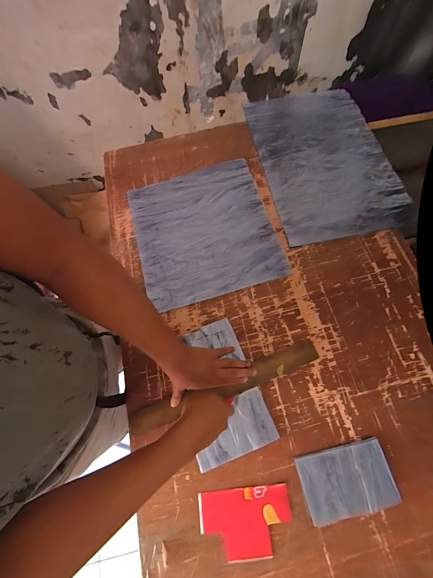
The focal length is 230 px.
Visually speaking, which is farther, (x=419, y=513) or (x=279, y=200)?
(x=279, y=200)

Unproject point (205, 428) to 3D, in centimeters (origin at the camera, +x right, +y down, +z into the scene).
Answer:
(-1.8, 22.5, 37.5)

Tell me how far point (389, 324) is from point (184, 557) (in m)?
0.635

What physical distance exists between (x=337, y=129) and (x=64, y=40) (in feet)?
3.142

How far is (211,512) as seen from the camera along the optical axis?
0.445m

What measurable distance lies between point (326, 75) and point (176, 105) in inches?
27.12

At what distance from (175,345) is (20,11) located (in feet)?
3.645

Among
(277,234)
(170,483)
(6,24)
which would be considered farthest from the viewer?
(6,24)

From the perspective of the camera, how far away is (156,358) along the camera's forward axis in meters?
0.384

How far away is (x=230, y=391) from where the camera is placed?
498 mm

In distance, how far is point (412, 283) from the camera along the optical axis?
58.9 centimetres

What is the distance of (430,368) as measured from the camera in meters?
0.519

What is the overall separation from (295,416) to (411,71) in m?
1.661

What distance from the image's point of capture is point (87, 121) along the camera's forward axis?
3.341 feet

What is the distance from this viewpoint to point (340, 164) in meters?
0.716

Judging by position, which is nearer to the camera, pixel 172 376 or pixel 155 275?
pixel 172 376

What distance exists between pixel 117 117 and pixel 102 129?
93 mm

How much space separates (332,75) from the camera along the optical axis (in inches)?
41.73

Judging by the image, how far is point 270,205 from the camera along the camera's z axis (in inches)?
26.77

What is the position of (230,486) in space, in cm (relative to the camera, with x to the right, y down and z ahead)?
(2.8, 38.7, 45.8)

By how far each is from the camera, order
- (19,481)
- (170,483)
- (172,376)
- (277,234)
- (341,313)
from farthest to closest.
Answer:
1. (277,234)
2. (341,313)
3. (170,483)
4. (172,376)
5. (19,481)

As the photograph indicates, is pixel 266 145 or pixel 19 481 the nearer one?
pixel 19 481

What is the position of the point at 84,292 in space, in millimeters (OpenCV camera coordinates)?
(-162, 4, 286)
